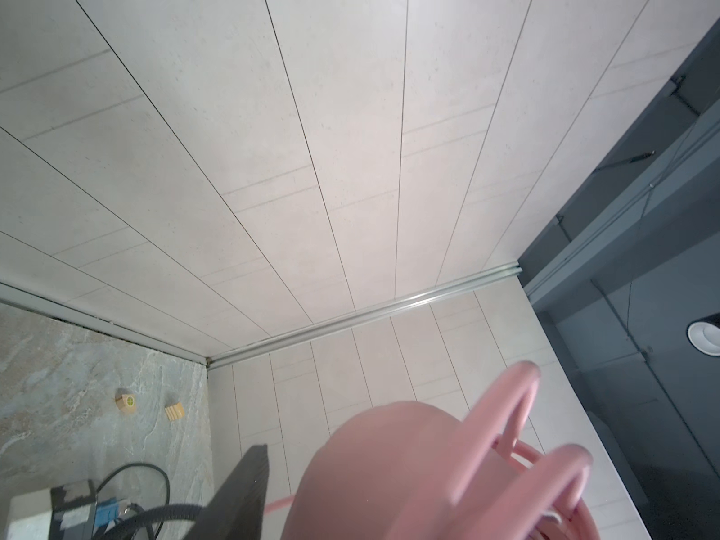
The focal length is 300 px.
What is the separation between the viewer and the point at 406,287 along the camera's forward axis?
0.851 metres

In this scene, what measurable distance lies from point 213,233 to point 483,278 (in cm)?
73.5

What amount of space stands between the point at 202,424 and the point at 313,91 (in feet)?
2.515

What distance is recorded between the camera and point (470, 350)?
0.851 m

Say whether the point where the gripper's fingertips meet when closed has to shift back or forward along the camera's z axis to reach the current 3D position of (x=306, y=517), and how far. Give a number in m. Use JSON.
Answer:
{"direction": "back", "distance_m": 0.026}

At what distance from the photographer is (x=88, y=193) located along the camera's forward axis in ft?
1.091

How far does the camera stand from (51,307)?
438mm

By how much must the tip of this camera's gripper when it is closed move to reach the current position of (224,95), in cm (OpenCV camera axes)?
(-12.5, -21.7, 20.6)

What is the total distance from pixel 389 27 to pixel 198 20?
0.167 metres

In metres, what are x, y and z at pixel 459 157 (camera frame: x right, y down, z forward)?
(0.145, -0.154, 0.473)

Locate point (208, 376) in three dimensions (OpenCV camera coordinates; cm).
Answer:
(-46.7, 30.7, 87.1)

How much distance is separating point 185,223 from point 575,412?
94.2cm

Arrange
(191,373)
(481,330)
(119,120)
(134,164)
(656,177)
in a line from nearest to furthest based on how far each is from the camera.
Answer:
(119,120)
(134,164)
(191,373)
(481,330)
(656,177)

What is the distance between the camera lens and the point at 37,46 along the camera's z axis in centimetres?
22.2

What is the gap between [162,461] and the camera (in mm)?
555

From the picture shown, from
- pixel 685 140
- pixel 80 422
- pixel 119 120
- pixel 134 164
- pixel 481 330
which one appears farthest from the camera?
pixel 685 140

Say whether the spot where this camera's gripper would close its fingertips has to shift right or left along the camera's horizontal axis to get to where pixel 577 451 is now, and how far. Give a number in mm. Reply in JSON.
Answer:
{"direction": "right", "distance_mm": 60}

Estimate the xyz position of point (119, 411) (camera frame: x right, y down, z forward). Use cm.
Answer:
(-43.3, 23.8, 49.3)

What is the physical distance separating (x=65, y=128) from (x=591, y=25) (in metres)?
0.543

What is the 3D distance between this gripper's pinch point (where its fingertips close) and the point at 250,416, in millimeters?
861

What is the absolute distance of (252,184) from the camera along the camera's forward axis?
39.9 cm

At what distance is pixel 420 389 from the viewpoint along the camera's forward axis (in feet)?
2.695

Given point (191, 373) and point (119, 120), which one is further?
point (191, 373)

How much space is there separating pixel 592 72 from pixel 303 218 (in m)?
0.410

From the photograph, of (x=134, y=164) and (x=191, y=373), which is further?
(x=191, y=373)

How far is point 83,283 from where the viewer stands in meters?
0.446

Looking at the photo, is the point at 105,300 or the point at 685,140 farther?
the point at 685,140
